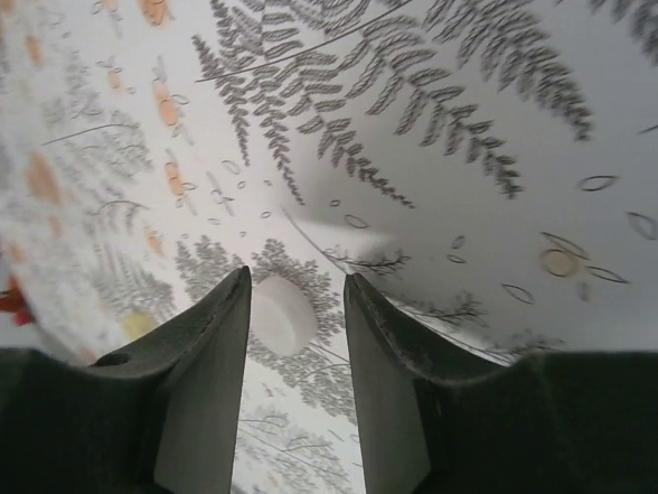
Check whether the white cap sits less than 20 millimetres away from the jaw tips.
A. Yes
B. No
B. No
